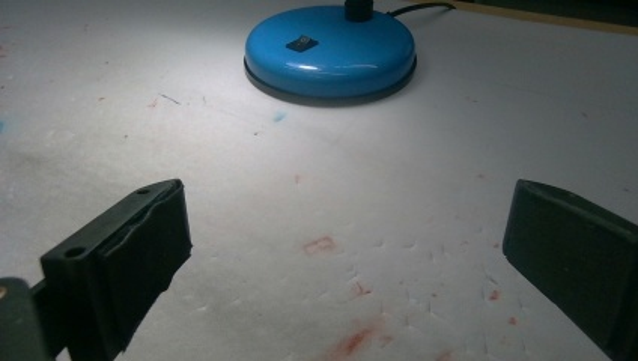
Operator: How far does the black switch at (301, 44) lie from the point of view of this shot in millimeters? Roughly is fine.
Robot: 244 millimeters.
Operator: Identify the one closer to the camera: point (584, 18) or point (209, 118).
Robot: Point (209, 118).
Operator: From the camera's point of view, is point (345, 136) more than 88 millimeters away? (Y/N)
Robot: Y.
Operator: What is the depth separation between point (158, 268) and point (393, 65), the farther of the two in millimeters? Roughly is fine.
Robot: 160 millimeters.
